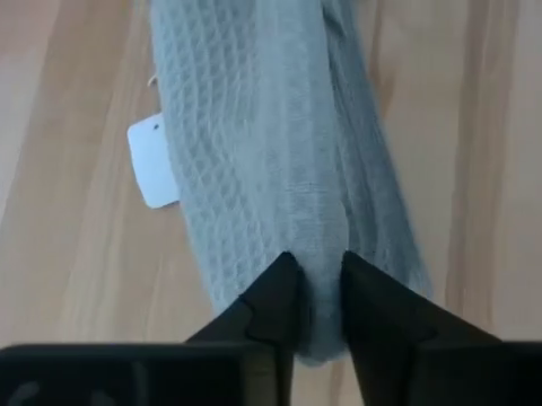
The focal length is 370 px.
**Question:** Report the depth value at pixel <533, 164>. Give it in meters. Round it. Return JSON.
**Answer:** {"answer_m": 0.17}

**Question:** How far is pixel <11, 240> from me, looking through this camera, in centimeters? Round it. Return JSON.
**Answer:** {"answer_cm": 20}

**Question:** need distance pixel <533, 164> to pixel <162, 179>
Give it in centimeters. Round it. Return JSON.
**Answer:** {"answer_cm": 19}

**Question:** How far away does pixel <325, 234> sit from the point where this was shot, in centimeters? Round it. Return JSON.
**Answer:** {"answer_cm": 10}

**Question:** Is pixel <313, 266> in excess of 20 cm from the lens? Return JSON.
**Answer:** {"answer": false}

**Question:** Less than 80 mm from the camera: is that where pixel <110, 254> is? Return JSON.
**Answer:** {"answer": false}

